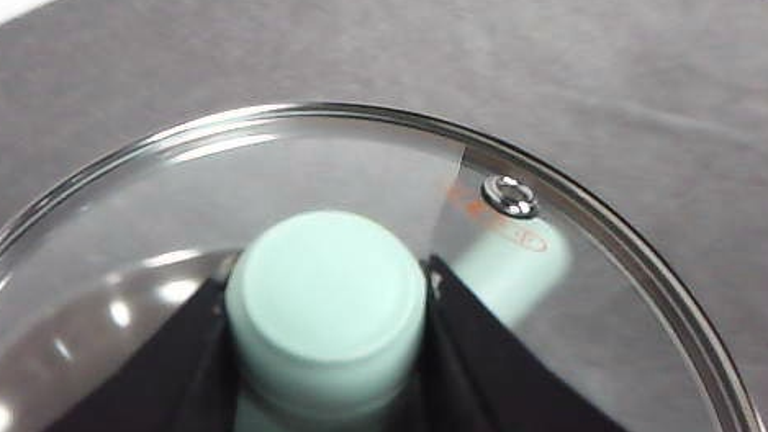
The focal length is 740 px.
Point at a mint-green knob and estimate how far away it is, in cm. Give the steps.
Location: (325, 297)
Edges: (325, 211), (325, 419)
Size in the image = 419 - 211 = 208 px
True size ~ 3.1 cm
Distance from the camera = focal length * true size / size in the image = 740 * 3.1 / 208 = 11.0 cm
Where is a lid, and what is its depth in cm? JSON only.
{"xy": [95, 264], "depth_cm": 17.3}
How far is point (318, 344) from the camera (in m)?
0.101
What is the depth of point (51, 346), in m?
0.161
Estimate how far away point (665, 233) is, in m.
0.451
